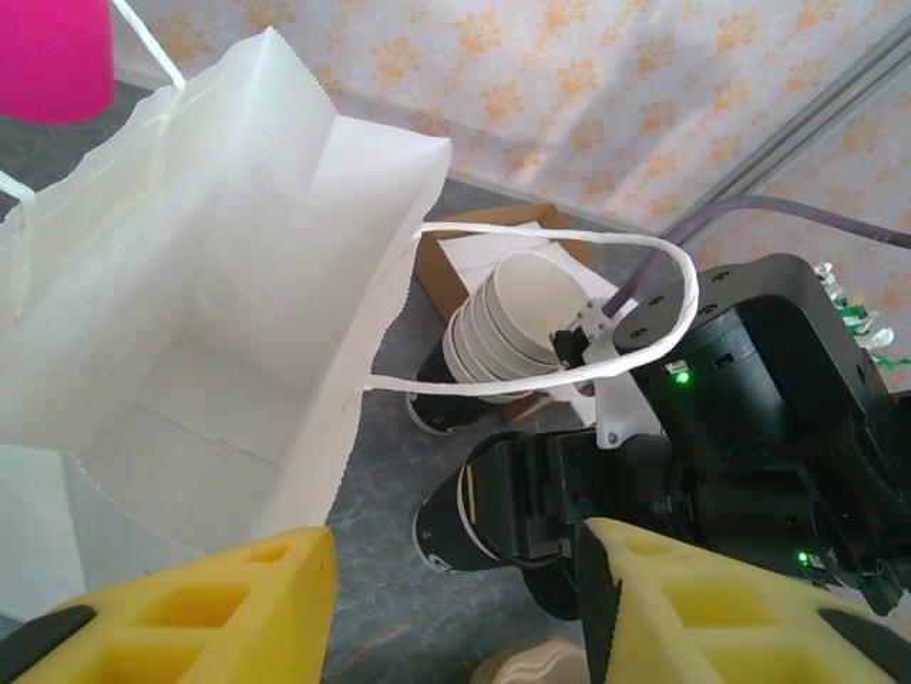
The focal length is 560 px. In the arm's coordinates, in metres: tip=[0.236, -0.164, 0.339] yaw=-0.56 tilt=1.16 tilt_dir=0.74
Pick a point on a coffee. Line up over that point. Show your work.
Coffee: at (470, 533)
Spot straight below the gripper: below the picture
Offset right in the picture ≈ 0.133 m
Offset up in the picture ≈ 0.081 m
Picture right, in the arm's axes = (cos(yaw), sin(yaw)) = (cos(-0.56), sin(-0.56)) = (0.847, -0.531)
Picture up, in the arm's axes = (-sin(yaw), cos(yaw)) = (0.531, 0.847)
Move = offset right * picture right + offset up * picture up = 0.133 * (0.847, -0.531) + 0.081 * (0.531, 0.847) = (0.156, -0.002) m
New position = tip + move = (0.236, -0.164) + (0.156, -0.002) = (0.392, -0.166) m
Distance to move = sqrt(0.156^2 + (-0.002)^2) = 0.156 m
Already lined up (within 0.02 m)? 0.156 >= 0.02, so no
